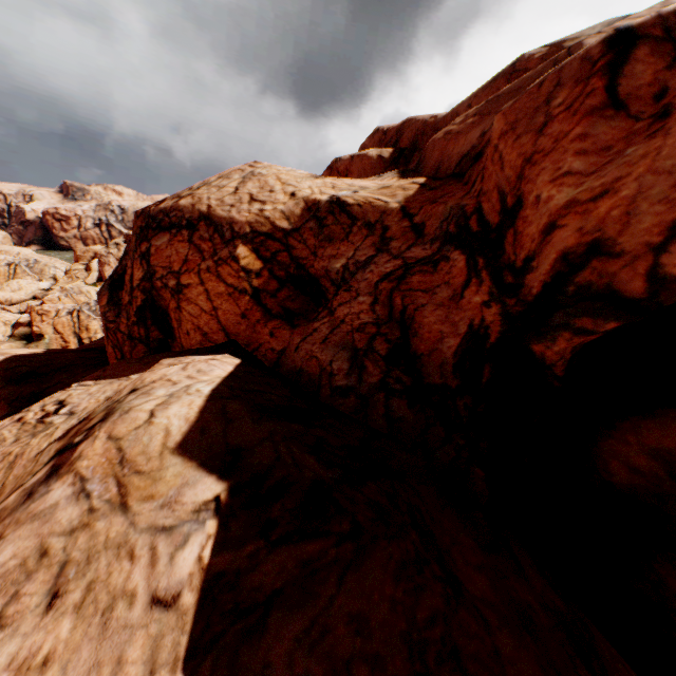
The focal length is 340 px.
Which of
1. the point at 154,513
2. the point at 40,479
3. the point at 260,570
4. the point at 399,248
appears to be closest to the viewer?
the point at 260,570

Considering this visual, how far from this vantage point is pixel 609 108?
516 cm

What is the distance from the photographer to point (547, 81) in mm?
5887

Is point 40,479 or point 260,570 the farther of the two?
point 40,479

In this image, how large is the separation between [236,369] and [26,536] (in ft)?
15.3

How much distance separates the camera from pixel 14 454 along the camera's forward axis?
7.18 metres

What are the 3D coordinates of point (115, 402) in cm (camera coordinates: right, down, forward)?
(-485, 142, 737)

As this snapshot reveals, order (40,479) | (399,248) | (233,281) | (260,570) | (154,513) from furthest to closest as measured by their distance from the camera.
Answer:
(233,281) > (399,248) > (40,479) > (154,513) > (260,570)

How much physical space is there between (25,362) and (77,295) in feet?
127

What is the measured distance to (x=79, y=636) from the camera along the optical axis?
377cm

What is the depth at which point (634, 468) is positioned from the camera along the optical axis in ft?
20.2

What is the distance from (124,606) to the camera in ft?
13.0

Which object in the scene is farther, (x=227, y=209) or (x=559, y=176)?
(x=227, y=209)

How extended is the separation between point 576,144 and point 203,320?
10.1m

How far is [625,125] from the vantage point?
16.6ft

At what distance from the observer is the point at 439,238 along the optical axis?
833 centimetres

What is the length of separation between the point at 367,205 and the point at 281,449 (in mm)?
7370

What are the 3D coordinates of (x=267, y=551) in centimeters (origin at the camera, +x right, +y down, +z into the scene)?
(-89, 272, 429)

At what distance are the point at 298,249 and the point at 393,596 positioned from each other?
28.9 ft

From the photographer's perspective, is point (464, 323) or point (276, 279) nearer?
point (464, 323)

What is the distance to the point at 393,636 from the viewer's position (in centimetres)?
365

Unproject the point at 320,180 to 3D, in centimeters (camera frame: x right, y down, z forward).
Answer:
(-62, -558, 1195)

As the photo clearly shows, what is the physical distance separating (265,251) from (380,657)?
9407 millimetres
